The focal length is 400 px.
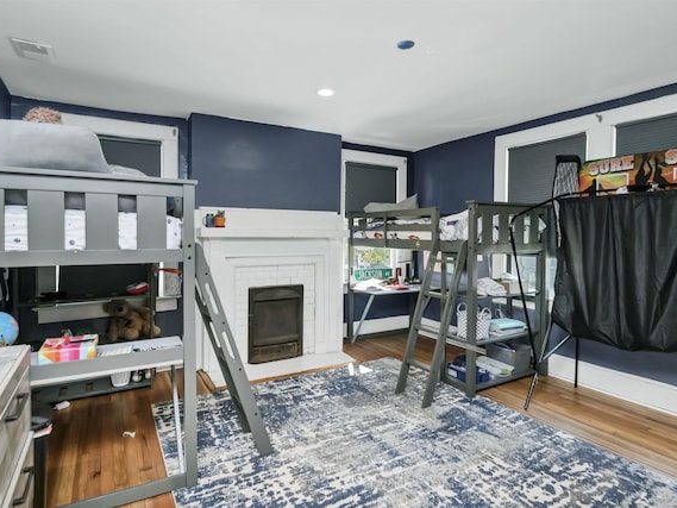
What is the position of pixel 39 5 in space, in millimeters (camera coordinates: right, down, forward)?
(-1459, -1215, 1980)

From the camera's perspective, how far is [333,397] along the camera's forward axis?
9.87 ft

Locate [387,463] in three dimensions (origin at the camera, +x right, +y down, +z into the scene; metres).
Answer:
(0.27, 1.13, 2.16)

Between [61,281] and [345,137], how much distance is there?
3032 millimetres

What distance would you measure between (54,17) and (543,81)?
2.99 metres

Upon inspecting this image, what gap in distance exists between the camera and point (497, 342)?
10.8 ft

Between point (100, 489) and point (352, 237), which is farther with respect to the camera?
point (352, 237)

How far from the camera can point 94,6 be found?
1968 mm

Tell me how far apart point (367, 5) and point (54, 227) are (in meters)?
1.72

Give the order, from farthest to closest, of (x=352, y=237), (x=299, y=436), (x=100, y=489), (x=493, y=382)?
(x=352, y=237) > (x=493, y=382) > (x=299, y=436) > (x=100, y=489)

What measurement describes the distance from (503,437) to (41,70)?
3.84 m

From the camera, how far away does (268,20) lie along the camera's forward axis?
206 cm

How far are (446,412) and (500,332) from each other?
0.90 meters

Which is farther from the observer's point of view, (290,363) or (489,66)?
(290,363)

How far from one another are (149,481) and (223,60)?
7.95 feet

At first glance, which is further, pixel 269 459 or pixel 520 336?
pixel 520 336

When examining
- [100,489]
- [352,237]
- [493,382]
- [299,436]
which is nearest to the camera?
[100,489]

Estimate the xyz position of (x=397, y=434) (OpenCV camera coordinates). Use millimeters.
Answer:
(368, 1116, 2461)

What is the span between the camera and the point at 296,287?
394cm

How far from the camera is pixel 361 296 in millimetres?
4805

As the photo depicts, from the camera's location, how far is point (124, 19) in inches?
81.8

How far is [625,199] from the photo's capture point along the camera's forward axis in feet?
8.32

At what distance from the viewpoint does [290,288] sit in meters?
3.91
